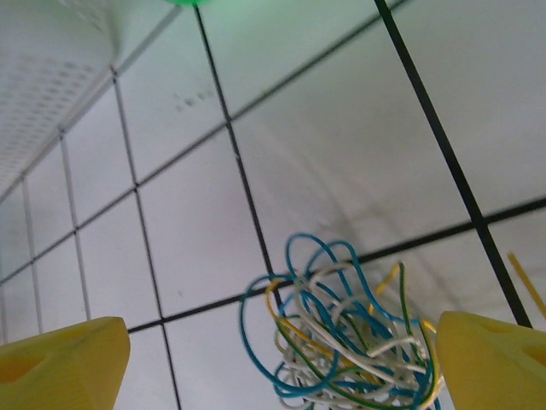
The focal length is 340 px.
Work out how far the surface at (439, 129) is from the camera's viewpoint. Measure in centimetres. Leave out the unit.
14
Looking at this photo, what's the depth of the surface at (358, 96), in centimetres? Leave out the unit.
16
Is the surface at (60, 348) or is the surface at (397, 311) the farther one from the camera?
surface at (397, 311)
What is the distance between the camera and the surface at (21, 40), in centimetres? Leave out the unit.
21
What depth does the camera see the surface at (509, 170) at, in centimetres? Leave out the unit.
12
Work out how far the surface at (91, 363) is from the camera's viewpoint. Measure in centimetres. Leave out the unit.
8
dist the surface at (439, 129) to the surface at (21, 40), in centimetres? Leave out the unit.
25
